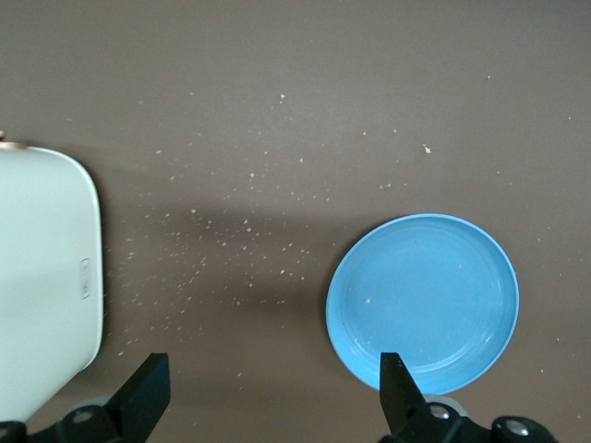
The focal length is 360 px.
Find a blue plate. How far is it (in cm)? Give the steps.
Position in the image: (425, 301)
Edges: (328, 293), (518, 313)
Apparent span = √((518 - 328)² + (313 - 293)²) = 191 px
Actual span ≈ 19.7 cm
Distance from the camera = focal length · actual span / apparent span = 360 · 19.7 / 191 = 37.1 cm
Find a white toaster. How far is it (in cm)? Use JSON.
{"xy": [42, 277], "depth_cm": 26.9}
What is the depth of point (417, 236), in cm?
36.6
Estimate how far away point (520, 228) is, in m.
0.379
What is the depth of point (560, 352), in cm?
40.5
